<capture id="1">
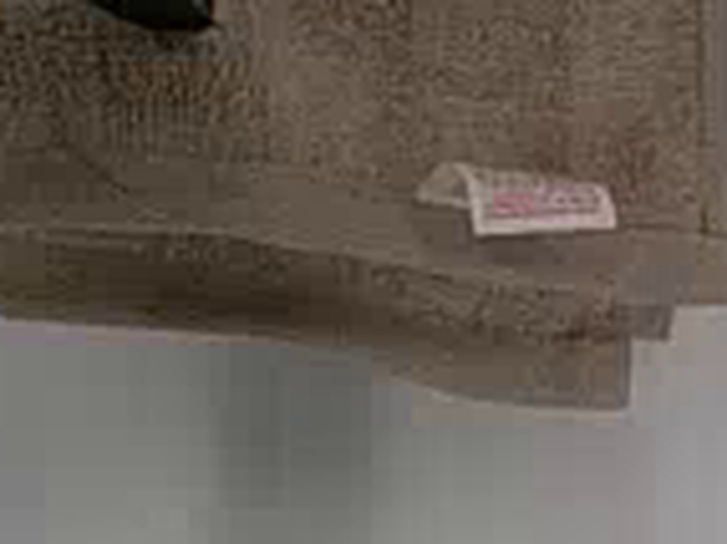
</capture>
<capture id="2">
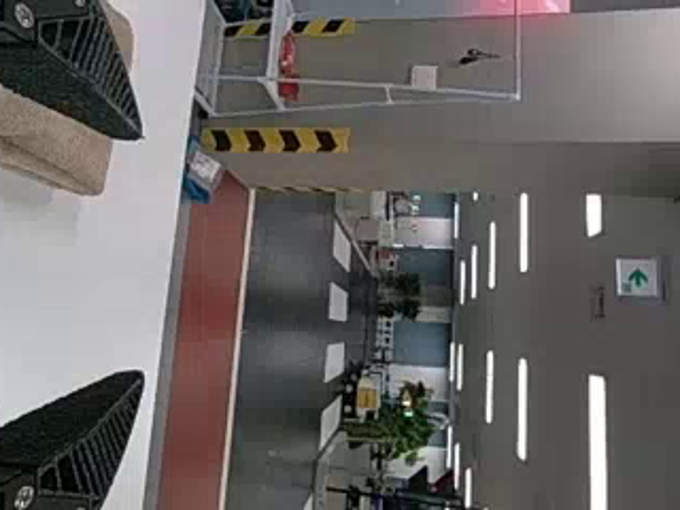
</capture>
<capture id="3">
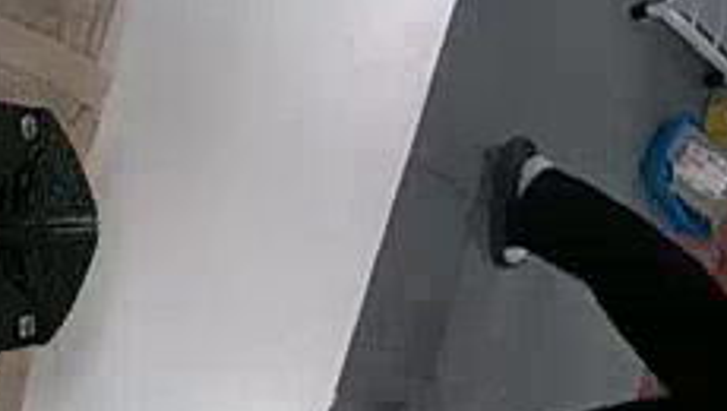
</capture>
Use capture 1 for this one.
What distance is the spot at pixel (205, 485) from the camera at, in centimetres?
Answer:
22.4 centimeters
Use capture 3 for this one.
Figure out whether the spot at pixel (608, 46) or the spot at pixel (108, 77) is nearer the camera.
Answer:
the spot at pixel (108, 77)
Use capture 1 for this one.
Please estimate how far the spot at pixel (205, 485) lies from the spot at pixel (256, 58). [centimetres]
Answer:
8.1 centimeters
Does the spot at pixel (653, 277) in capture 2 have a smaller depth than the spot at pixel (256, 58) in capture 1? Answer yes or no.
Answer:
no
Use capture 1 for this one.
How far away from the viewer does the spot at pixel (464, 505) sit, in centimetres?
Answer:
23.1 centimeters
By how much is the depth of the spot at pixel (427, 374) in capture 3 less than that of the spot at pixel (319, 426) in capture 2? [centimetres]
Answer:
510.3 centimeters
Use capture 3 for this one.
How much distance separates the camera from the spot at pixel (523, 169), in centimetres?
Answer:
144.1 centimeters
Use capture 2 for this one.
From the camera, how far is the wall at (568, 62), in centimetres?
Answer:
222.7 centimeters
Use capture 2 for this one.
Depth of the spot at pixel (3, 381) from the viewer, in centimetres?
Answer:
37.5 centimeters
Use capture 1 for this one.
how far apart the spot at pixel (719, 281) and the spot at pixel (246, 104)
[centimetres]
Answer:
9.7 centimeters
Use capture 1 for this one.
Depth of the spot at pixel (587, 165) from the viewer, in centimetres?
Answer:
22.0 centimeters
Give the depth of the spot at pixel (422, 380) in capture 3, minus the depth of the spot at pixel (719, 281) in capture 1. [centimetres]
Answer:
121.1 centimeters
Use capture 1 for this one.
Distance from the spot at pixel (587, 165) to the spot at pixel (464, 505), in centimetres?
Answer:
7.5 centimeters
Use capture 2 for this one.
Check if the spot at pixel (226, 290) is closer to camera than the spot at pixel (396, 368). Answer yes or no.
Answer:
yes
